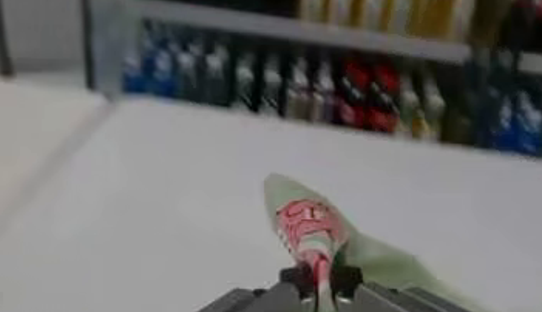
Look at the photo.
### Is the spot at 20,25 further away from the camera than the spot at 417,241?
yes

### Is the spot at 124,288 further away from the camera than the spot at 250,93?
no

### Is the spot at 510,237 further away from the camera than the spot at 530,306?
yes

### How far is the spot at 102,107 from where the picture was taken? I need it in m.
Approximately 0.576 m.

